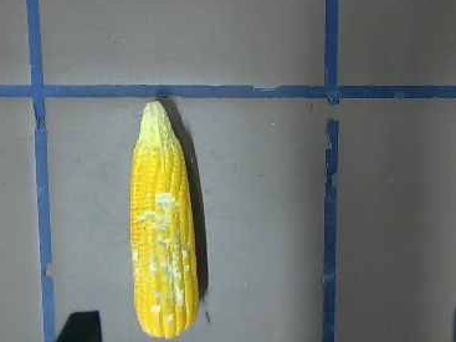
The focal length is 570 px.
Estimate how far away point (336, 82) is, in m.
0.420
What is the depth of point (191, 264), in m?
0.425
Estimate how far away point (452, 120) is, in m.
0.422
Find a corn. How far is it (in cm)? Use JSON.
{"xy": [163, 225], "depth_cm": 41.0}
